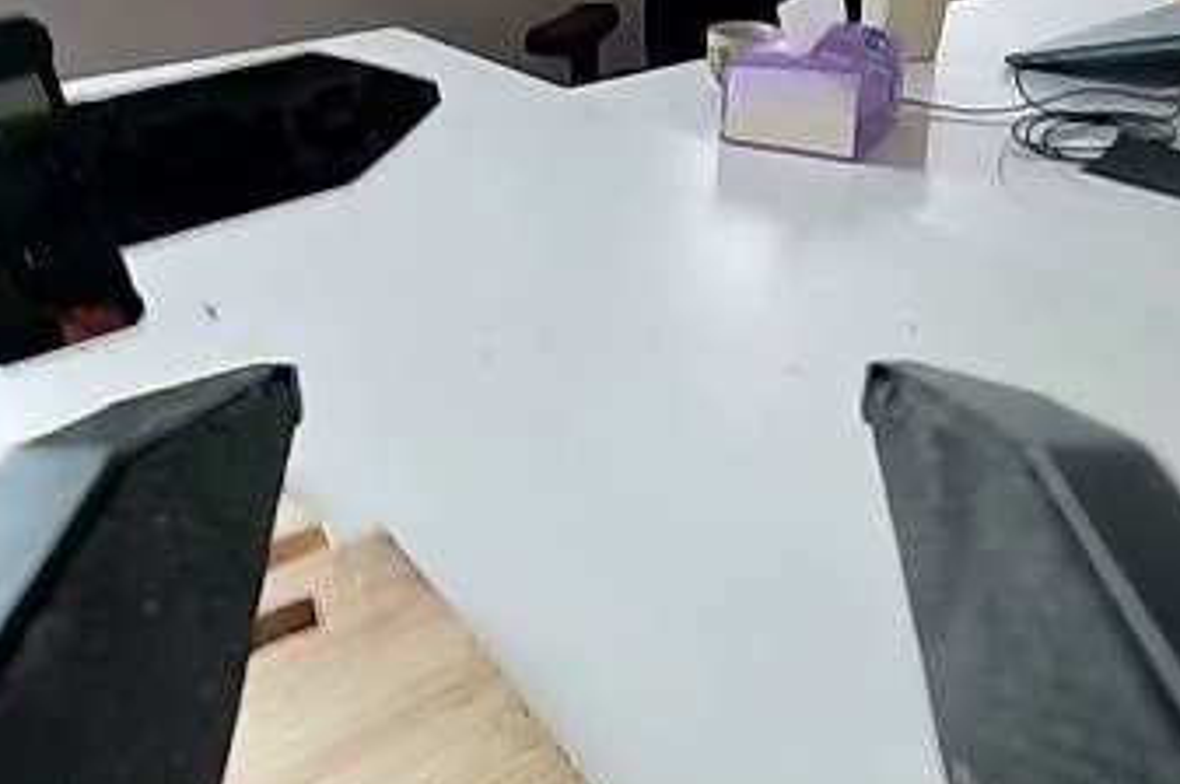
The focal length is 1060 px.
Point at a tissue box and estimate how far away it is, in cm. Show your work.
Location: (824, 96)
Edges: (725, 74), (899, 98)
Size in pixels = √((899 − 725)² + (98 − 74)²) = 176 px
Physical size ≈ 11.8 cm
Distance = focal length × physical size ÷ size in pixels = 1060 × 11.8 ÷ 176 = 71.1 cm
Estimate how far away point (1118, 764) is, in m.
0.062
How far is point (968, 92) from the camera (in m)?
0.829
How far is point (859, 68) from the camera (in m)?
0.693
